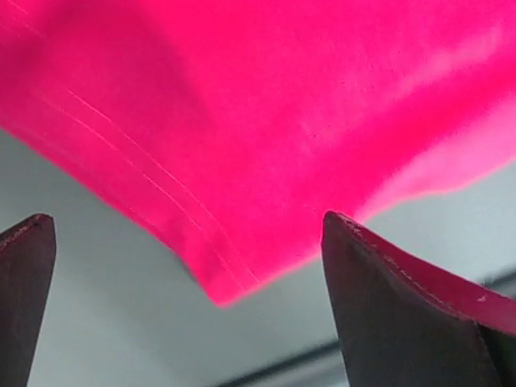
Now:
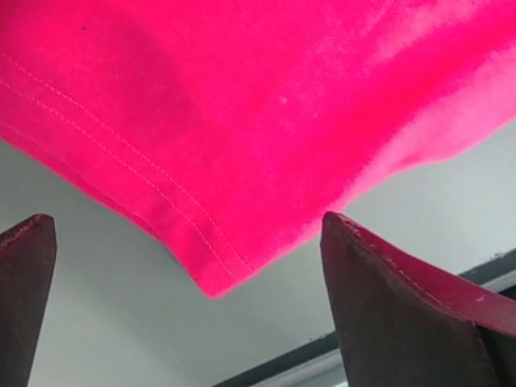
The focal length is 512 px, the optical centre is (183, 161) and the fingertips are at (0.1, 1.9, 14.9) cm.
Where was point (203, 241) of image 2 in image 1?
[215, 253]
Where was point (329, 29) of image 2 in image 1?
[355, 63]
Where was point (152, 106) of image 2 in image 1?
[178, 124]
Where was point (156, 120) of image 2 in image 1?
[181, 138]
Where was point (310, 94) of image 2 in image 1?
[330, 120]
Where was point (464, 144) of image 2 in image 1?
[472, 176]
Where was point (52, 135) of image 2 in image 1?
[78, 145]
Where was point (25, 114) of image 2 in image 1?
[55, 125]
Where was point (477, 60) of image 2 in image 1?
[490, 99]
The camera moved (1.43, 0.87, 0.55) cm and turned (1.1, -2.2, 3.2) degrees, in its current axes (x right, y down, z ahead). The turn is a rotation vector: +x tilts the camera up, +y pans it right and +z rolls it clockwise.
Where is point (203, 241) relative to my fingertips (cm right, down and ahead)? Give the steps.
Match in image 1: (215, 253)
Lens distortion: small
Corrected for the turn = (215, 253) rotated by (-1.1, 2.2, -3.2) degrees = (240, 261)
Parallax in x = 240 − 203 = 37 px
Pixels from centre = 240 − 183 = 57 px
Depth = (focal length × move right − pixels from centre × move ahead) ÷ parallax = (512 × 1.43 − 57 × 0.55) ÷ 37 = (732.16 − 31.35) ÷ 37 = 700.81 ÷ 37 = 18.9 cm
Right of the camera = (x − centre x) × depth ÷ focal length = (203 − 183) × 18.9 ÷ 512 = 0.7 cm
Down from the camera = (y − centre y) × depth ÷ focal length = (241 − 161) × 18.9 ÷ 512 = 3.0 cm
From the fingertips = (right, down, depth) − fingertips = (0.7, 3.0, 18.9) − (0.1, 1.9, 14.9) = (0.6, 1.1, 4.0) cm
If I closed now, would that point be between the fingertips? no
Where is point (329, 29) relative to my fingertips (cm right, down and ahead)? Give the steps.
Match in image 1: (355, 63)
Lens distortion: small
Corrected for the turn = (355, 63) rotated by (-1.1, 2.2, -3.2) degrees = (371, 62)
Parallax in x = 371 − 329 = 42 px
Pixels from centre = 371 − 183 = 188 px
Depth = (focal length × move right − pixels from centre × move ahead) ÷ parallax = (512 × 1.43 − 188 × 0.55) ÷ 42 = (732.16 − 103.4) ÷ 42 = 628.76 ÷ 42 = 15.0 cm
Right of the camera = (x − centre x) × depth ÷ focal length = (329 − 183) × 15.0 ÷ 512 = 4.3 cm
Down from the camera = (y − centre y) × depth ÷ focal length = (29 − 161) × 15.0 ÷ 512 = -3.9 cm
From the fingertips = (right, down, depth) − fingertips = (4.3, -3.9, 15.0) − (0.1, 1.9, 14.9) = (4.2, -5.8, 0.1) cm
If I closed now, would that point be between the fingertips? no
